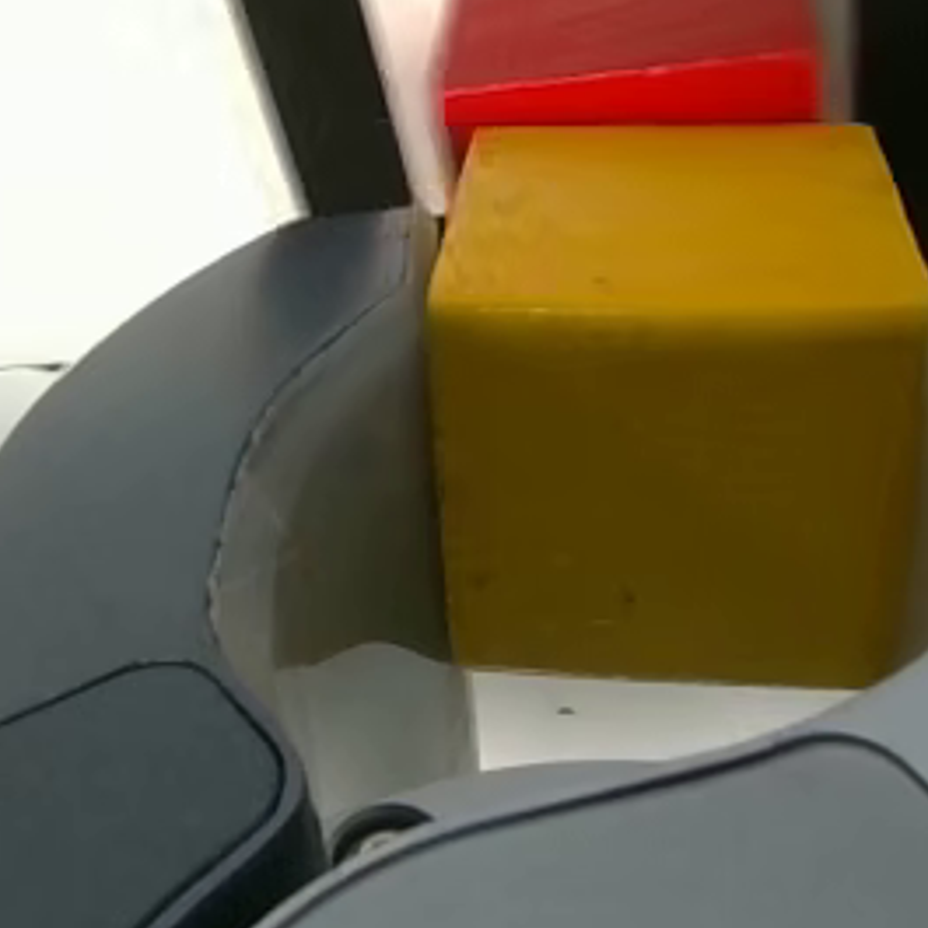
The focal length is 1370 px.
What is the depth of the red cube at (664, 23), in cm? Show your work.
Physical size ≈ 3.9 cm
Opposite edges: (440, 55), (815, 2)
Apparent size = √((815 - 440)² + (55 - 2)²) = 379 px
Distance = focal length · physical size / apparent size = 1370 · 3.9 / 379 = 14.1 cm
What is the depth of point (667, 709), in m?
0.271
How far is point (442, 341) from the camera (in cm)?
10.8
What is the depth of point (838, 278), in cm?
10.7
